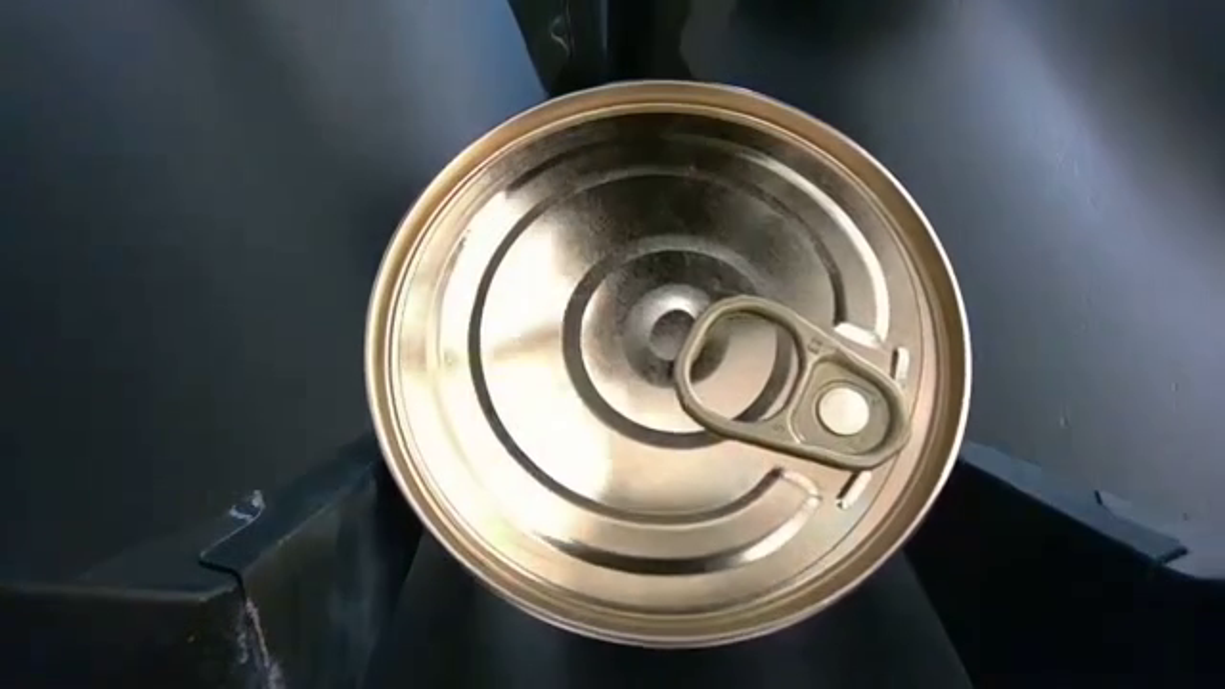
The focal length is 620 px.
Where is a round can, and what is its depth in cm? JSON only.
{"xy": [661, 203], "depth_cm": 9.0}
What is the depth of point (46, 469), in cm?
12.6
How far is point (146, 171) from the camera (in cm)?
15.3
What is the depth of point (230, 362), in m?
0.13
